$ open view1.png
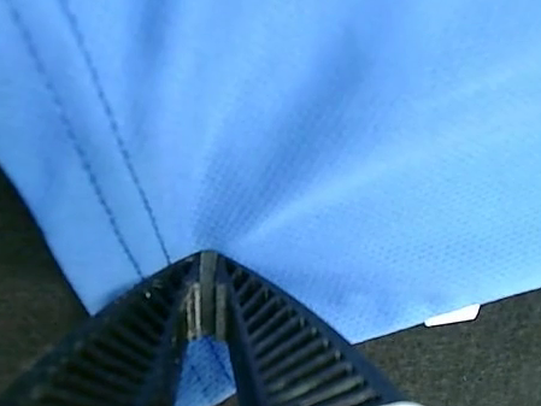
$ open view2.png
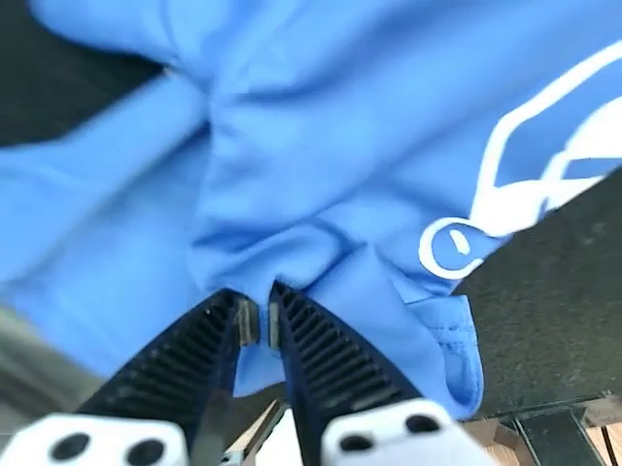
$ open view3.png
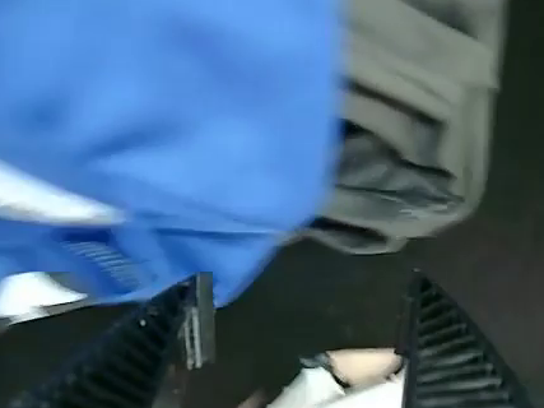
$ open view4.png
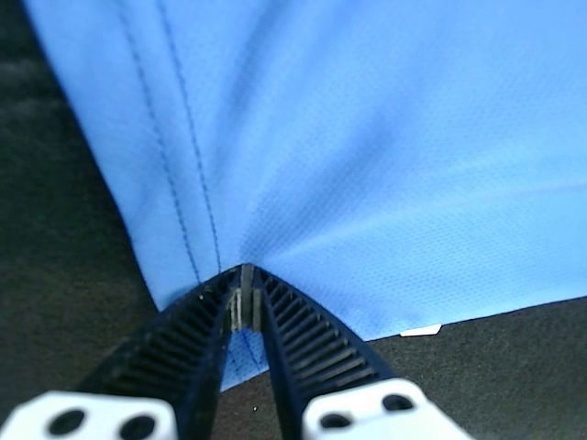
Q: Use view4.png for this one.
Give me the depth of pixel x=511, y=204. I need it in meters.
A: 0.14 m
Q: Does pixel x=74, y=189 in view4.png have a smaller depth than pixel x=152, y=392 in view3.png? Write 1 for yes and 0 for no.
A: 0
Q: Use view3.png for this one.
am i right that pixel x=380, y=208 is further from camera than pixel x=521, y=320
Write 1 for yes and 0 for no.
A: 0
